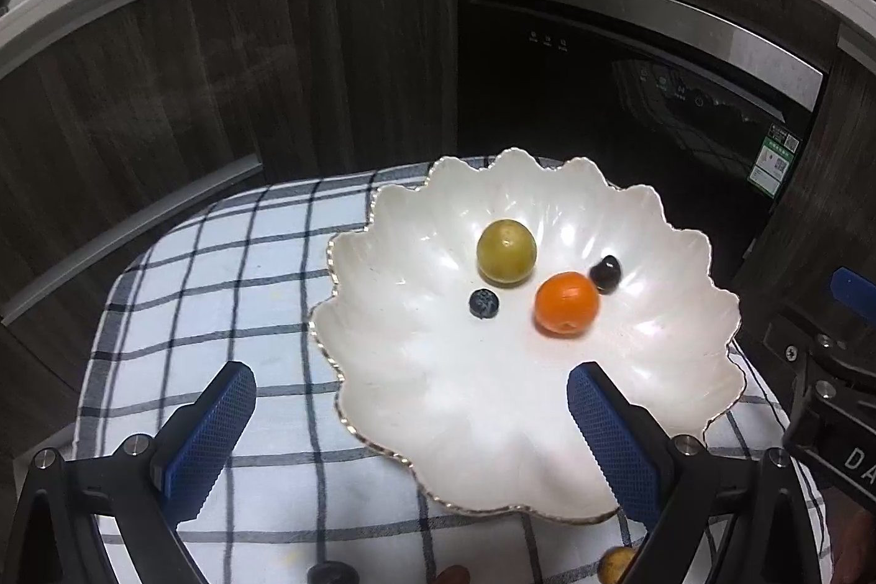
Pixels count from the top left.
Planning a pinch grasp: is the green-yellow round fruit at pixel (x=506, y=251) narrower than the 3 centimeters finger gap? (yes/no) No.
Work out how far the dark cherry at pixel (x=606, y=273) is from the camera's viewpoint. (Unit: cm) 27.8 centimeters.
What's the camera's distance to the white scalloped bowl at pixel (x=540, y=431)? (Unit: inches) 8.5 inches.
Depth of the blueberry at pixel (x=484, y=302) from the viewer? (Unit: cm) 27.4 centimeters.
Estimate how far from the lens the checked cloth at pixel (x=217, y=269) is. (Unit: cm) 33.4 centimeters.
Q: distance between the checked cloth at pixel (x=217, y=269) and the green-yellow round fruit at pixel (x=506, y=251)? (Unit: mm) 263 millimeters.
